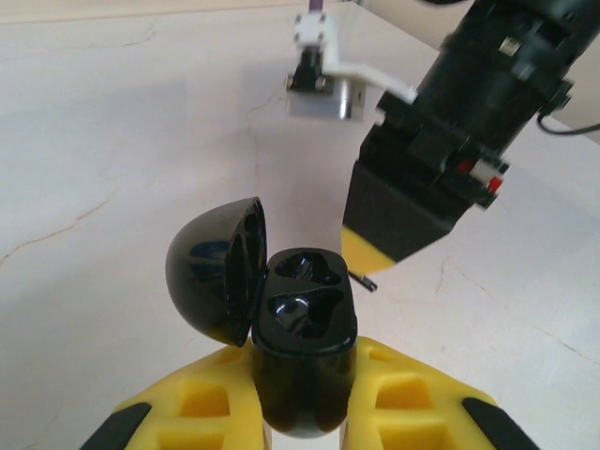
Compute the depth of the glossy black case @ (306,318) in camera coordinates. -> Relative to the camera, the glossy black case @ (306,318) sits at a depth of 7.8 cm.
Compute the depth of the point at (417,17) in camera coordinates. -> Relative to the camera, the point at (417,17) sits at a depth of 72.0 cm.
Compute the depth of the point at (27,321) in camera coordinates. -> Relative to the camera, the point at (27,321) sits at a depth of 19.8 cm.
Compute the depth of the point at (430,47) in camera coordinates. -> Relative to the camera, the point at (430,47) sits at a depth of 66.9 cm.
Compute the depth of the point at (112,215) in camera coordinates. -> Relative to the camera, the point at (112,215) sits at a depth of 25.7 cm.
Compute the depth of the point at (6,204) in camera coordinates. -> Relative to the camera, the point at (6,204) sits at a depth of 24.2 cm.
